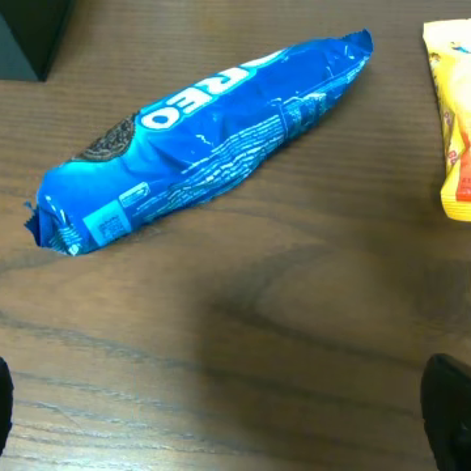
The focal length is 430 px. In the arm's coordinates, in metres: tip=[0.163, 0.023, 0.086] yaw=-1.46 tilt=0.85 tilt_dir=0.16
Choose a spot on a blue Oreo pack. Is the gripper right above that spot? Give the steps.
Blue Oreo pack: at (203, 131)
Spot straight below the gripper: (222, 406)
Error right in the image ≈ -0.006 m
Error up in the image ≈ 0.114 m
Image right, in the arm's axes = (cos(yaw), sin(yaw)) = (cos(-1.46), sin(-1.46)) = (0.111, -0.994)
Image up, in the arm's axes = (-sin(yaw), cos(yaw)) = (0.994, 0.111)
Move = error right × image right + error up × image up = -0.006 × (0.111, -0.994) + 0.114 × (0.994, 0.111) = (0.113, 0.019) m
Goal = tip + move = (0.163, 0.023) + (0.113, 0.019) = (0.276, 0.042) m
Length of the move = √(0.113² + 0.019²) = 0.115 m
Lined up (within 0.02 m)? 0.115 ≥ 0.02, so no
